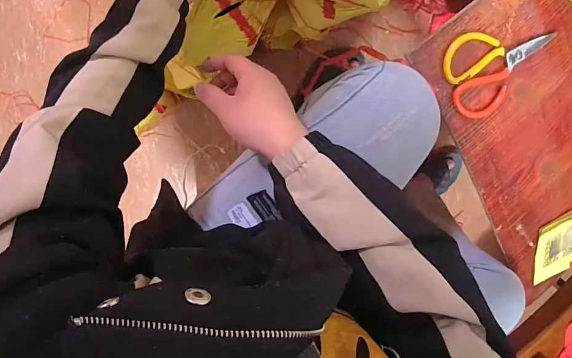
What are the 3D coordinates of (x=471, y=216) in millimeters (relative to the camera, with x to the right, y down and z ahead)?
(583, 131, 1078)

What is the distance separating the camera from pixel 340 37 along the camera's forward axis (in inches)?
33.68

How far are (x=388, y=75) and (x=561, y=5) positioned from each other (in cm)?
35.7

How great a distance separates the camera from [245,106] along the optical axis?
0.376 m

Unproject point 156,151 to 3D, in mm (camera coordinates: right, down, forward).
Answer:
(-323, -65, 895)

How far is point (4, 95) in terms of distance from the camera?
78.7 cm

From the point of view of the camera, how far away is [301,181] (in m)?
0.353

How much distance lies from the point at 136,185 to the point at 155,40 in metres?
0.637

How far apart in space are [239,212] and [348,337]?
19.8 centimetres

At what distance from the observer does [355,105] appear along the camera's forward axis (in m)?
0.407

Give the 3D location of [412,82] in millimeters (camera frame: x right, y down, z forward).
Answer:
(152, -112, 420)

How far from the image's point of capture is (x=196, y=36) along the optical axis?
500mm

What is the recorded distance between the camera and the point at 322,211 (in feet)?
1.136

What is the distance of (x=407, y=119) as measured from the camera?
1.315 ft

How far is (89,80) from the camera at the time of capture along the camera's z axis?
0.322 meters

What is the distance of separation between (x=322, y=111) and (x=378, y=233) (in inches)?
6.36
